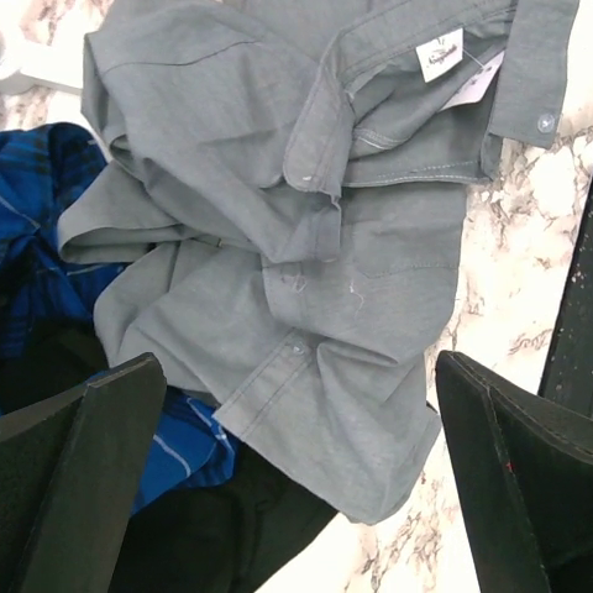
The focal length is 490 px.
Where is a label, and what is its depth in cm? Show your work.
Pixel: (439, 54)
Edges: (420, 65), (462, 47)
Size in pixels = √((462 − 420)² + (65 − 47)²) = 46 px
Physical size ≈ 3.0 cm
Distance from the camera = focal length × physical size ÷ size in pixels = 490 × 3.0 ÷ 46 = 32.0 cm
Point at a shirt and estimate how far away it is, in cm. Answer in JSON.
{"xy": [290, 169], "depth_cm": 29.6}
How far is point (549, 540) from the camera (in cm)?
7.9
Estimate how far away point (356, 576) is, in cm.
40.7
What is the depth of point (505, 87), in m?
0.30
